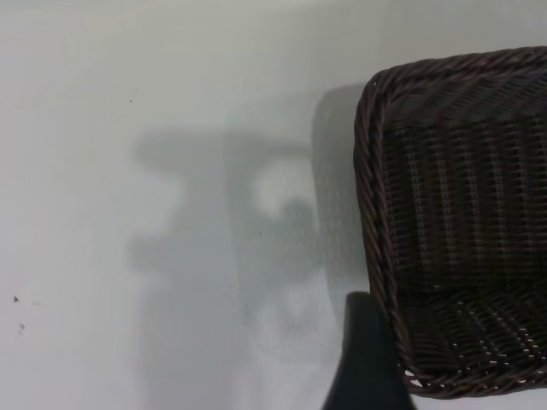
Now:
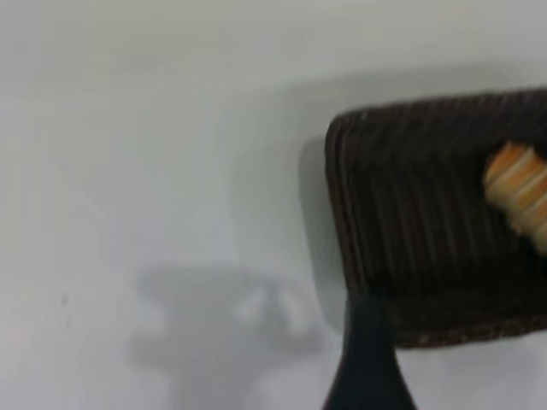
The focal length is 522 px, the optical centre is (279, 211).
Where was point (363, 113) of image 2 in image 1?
[414, 68]
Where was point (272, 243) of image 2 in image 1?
[274, 226]
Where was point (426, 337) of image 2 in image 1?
[473, 382]
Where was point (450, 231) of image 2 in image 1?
[504, 217]
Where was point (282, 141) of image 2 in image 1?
[293, 89]
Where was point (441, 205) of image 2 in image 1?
[495, 183]
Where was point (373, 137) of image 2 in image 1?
[420, 98]
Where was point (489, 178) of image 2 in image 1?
out of view
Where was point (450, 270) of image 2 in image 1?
[499, 267]
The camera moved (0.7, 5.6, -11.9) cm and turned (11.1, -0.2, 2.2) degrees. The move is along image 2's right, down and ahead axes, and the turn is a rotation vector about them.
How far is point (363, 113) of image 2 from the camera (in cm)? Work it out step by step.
Match in image 1: (414, 68)
Lens distortion: small
Without the rotation = (414, 68) rotated by (-11.1, 0.2, -2.2) degrees = (408, 168)
Disparity in y = 168 − 113 = 55 px
Pixels from centre = 168 − 211 = -43 px
Depth = (focal length × move down − pixels from centre × move ahead) / disparity = (522 × 5.6 − (-43) × (-11.9)) / 55 = (2923.2 − 511.7) / 55 = 2411.5 / 55 = 43.8 cm
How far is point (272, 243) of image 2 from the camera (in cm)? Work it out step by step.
Match in image 1: (274, 226)
Lens distortion: small
Without the rotation = (274, 226) rotated by (-11.1, 0.2, -2.2) degrees = (278, 329)
Disparity in y = 329 − 243 = 86 px
Pixels from centre = 329 − 211 = 118 px
Depth = (focal length × move down − pixels from centre × move ahead) / disparity = (522 × 5.6 − 118 × (-11.9)) / 86 = (2923.2 − (-1404.2)) / 86 = 4327.4 / 86 = 50.3 cm
